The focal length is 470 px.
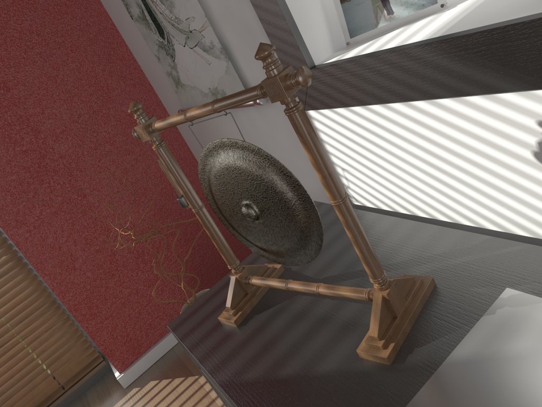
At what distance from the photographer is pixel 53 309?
215cm

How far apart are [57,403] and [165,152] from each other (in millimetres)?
1785

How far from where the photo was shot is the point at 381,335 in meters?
0.75

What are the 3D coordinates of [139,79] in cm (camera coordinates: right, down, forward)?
(-57, -54, 203)

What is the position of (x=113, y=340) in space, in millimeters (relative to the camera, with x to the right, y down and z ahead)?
(-710, 615, 2109)

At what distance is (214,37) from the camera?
1.30m

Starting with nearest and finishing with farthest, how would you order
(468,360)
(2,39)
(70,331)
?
(468,360) < (2,39) < (70,331)

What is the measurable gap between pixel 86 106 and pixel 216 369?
4.63ft

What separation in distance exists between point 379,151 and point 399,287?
0.39 metres

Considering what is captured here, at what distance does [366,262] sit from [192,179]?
1.57 m

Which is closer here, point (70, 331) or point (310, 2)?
point (310, 2)

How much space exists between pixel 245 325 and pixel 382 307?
35 centimetres

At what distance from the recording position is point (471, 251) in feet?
2.77

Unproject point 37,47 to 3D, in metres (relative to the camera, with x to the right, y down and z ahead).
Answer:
(-0.91, -0.61, 1.83)

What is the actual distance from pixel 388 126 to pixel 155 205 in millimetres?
1396

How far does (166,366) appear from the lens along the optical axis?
6.98 feet

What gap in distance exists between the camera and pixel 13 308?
6.72 feet

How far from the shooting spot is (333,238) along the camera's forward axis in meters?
1.12

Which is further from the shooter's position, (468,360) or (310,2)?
(310,2)

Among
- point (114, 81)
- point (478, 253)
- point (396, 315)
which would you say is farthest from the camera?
point (114, 81)

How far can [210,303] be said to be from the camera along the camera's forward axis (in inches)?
45.1

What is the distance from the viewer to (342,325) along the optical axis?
854mm

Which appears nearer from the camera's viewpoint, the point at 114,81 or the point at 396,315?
the point at 396,315
